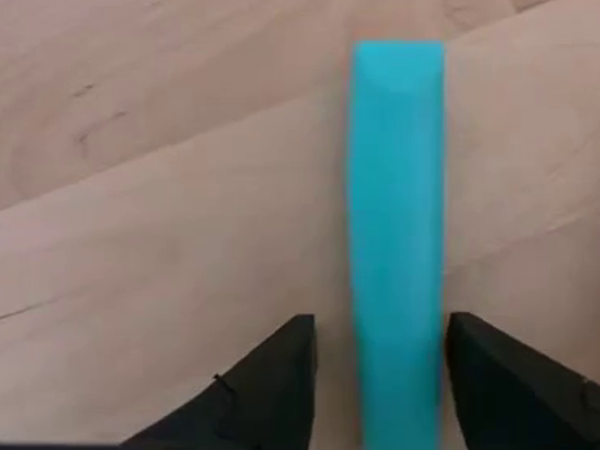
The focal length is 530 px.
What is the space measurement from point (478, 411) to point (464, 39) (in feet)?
0.260

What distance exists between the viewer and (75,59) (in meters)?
0.117

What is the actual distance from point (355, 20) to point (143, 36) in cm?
4.6

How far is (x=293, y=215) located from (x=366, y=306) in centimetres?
2.7

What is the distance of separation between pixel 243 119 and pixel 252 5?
2.6cm

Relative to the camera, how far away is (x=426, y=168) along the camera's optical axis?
0.097 meters

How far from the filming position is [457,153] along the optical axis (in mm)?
114

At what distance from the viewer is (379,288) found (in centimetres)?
9.7

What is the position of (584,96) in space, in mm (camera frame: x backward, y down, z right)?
(-114, -28, 63)

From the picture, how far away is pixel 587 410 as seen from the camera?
6.2 centimetres

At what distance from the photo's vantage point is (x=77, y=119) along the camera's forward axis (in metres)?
0.116

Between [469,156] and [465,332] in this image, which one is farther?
[469,156]

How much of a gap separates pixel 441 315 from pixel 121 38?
91 mm

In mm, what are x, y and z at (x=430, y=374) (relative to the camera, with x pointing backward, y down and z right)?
(-97, 28, 24)

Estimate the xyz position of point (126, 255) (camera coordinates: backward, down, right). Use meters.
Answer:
(-0.112, 0.007, -0.036)

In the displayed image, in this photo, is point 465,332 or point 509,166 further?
point 509,166

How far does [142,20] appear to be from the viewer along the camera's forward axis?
11.8cm

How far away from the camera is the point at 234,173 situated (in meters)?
0.114

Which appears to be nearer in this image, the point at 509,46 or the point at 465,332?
the point at 465,332

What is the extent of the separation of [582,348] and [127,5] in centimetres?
12.3

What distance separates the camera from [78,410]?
0.358 feet
